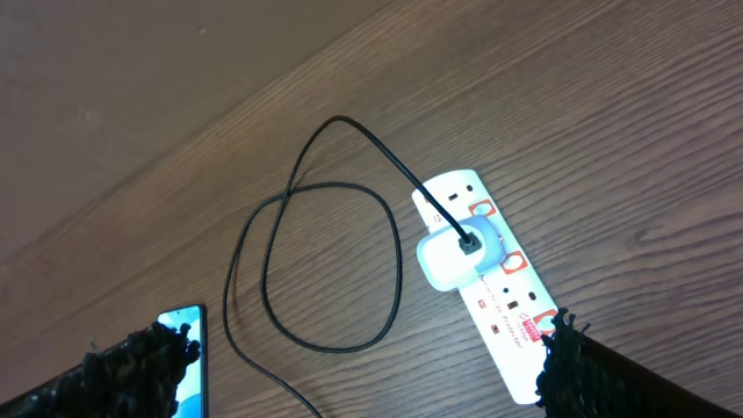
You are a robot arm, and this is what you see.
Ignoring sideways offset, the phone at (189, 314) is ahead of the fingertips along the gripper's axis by 293 mm.
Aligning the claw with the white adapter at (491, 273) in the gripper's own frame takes 105 mm to the right and 115 mm down.
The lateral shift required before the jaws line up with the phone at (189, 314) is 223 mm to the left.
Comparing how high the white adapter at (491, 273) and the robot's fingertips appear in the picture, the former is higher.
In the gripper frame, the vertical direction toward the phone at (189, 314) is down.
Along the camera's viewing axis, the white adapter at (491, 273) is 324 mm out.
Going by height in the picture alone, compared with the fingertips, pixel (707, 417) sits lower.
